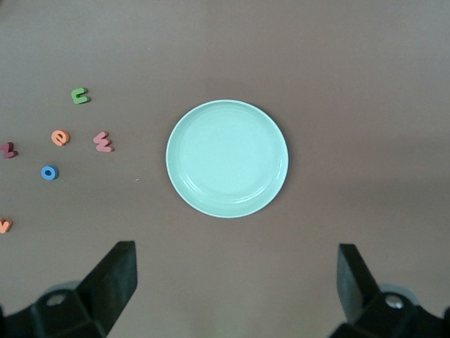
Input: Which direction, left or right, aligns the end effector with the blue plate near column 226, row 149?
Output: Left
Input: In the approach direction, what's the distance between the fingertips and the blue plate near column 226, row 149 (centimeters)?
Output: 41.1 centimeters
